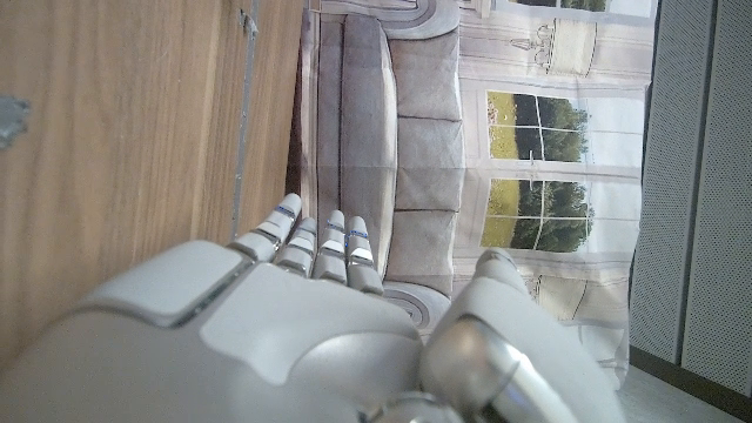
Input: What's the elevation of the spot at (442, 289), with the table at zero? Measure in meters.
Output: It's 0.380 m up.
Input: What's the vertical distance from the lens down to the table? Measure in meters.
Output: It's 0.117 m up.
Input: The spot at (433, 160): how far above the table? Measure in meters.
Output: Its height is 0.308 m.
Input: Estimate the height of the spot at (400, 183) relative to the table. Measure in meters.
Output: It's 0.248 m up.
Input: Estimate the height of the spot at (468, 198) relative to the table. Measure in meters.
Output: Its height is 0.404 m.
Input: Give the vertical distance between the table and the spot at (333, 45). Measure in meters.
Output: It's 0.069 m up.
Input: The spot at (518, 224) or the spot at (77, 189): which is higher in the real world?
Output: The spot at (518, 224) is higher.
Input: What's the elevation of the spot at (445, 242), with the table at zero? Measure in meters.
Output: It's 0.374 m up.
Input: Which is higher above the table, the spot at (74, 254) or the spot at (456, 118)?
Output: It's the spot at (456, 118).
